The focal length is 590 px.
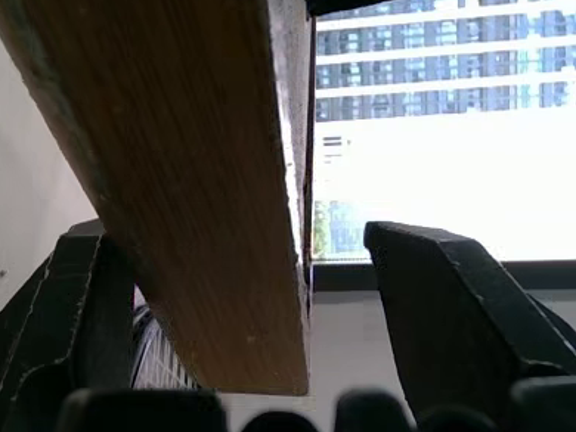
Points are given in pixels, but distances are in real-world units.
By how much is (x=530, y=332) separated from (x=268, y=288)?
39 mm

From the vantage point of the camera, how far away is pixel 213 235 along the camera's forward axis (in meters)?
0.082

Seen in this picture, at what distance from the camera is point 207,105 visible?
0.067 metres

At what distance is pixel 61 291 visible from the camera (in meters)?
0.072

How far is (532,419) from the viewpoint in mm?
64

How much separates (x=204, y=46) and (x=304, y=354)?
0.224 feet

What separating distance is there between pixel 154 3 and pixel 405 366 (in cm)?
7.5

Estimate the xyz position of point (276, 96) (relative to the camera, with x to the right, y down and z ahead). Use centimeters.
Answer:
(-0.1, -1.4, 6.9)

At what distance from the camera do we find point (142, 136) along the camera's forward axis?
0.224 ft

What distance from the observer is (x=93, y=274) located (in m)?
0.078

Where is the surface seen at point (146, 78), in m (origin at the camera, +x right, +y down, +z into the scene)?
(-0.016, -0.015, 0.064)

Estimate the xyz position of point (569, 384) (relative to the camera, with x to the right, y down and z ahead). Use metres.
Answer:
(0.031, 0.019, 0.069)

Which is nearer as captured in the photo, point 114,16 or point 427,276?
point 114,16

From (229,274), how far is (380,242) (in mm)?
37

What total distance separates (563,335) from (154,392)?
4.7 cm

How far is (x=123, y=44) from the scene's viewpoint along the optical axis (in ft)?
0.204

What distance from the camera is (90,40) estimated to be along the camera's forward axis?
62 millimetres

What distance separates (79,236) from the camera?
0.283ft
